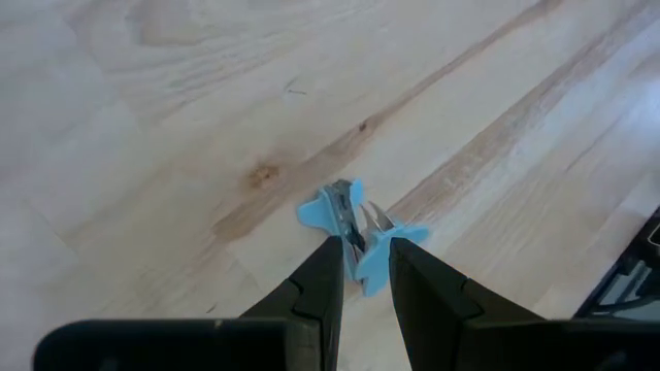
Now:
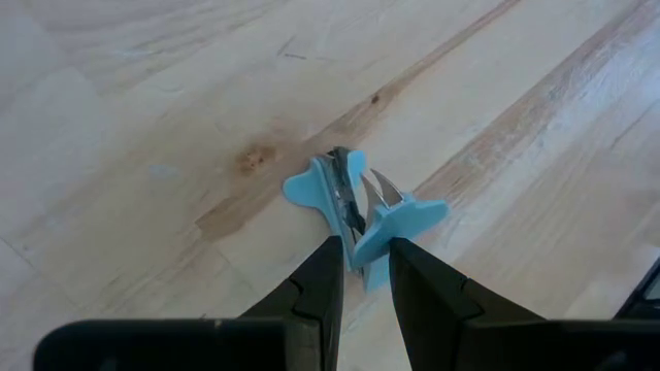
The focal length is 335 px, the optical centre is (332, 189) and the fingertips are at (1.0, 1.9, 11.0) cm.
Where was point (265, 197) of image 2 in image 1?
[270, 206]
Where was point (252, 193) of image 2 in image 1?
[259, 203]
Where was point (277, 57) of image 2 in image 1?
[283, 92]
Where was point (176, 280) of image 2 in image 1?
[195, 274]
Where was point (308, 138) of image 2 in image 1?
[307, 159]
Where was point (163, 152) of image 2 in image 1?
[187, 169]
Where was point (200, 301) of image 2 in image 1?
[213, 293]
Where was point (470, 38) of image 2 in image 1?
[445, 76]
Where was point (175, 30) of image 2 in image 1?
[204, 71]
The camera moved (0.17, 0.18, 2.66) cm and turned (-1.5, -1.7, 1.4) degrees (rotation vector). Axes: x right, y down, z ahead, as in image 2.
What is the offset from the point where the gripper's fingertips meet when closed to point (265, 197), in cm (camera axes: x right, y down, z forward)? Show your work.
Same point in image 1: (270, 206)
Lens distortion: small
Corrected for the turn = (270, 206) rotated by (1.5, 1.7, -1.4) degrees = (281, 199)
Shift in x = 281 - 265 = 16 px
Pixels from centre = 281 - 332 = -51 px
Depth = (focal length × move right - pixels from centre × move ahead) / shift = (335 × 0.17 - (-51) × 2.66) / 16 = (56.95 - (-135.66)) / 16 = 192.61 / 16 = 12.0 cm
Right of the camera = (x - centre x) × depth / focal length = (265 - 332) × 12.0 / 335 = -2.4 cm
Down from the camera = (y - centre y) × depth / focal length = (197 - 189) × 12.0 / 335 = 0.3 cm
From the fingertips = (right, down, depth) - fingertips = (-2.4, 0.3, 12.0) - (1.0, 1.9, 11.0) = (-3.4, -1.6, 1.0) cm
Between the fingers? no
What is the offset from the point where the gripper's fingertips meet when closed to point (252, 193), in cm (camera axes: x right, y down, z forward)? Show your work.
Same point in image 1: (259, 203)
Lens distortion: small
Corrected for the turn = (259, 203) rotated by (1.5, 1.7, -1.4) degrees = (270, 196)
Shift in x = 270 - 252 = 18 px
Pixels from centre = 270 - 332 = -62 px
Depth = (focal length × move right - pixels from centre × move ahead) / shift = (335 × 0.17 - (-62) × 2.66) / 18 = (56.95 - (-164.92)) / 18 = 221.87 / 18 = 12.3 cm
Right of the camera = (x - centre x) × depth / focal length = (252 - 332) × 12.3 / 335 = -2.9 cm
Down from the camera = (y - centre y) × depth / focal length = (193 - 189) × 12.3 / 335 = 0.1 cm
From the fingertips = (right, down, depth) - fingertips = (-2.9, 0.1, 12.3) - (1.0, 1.9, 11.0) = (-3.9, -1.8, 1.3) cm
Between the fingers? no
